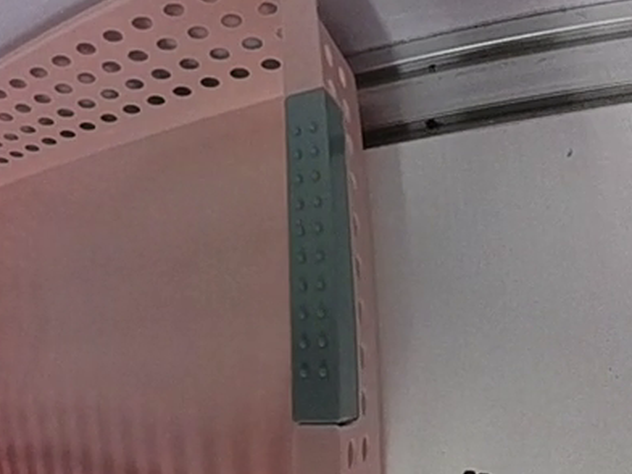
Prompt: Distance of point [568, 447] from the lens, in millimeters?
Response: ~161 mm

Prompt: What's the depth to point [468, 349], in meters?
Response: ~0.183 m

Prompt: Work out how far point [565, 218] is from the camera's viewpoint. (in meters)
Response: ~0.180 m

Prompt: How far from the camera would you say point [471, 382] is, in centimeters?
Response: ~18.0 cm

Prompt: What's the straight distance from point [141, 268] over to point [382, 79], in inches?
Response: ~5.4 in

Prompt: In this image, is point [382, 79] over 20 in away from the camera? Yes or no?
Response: No

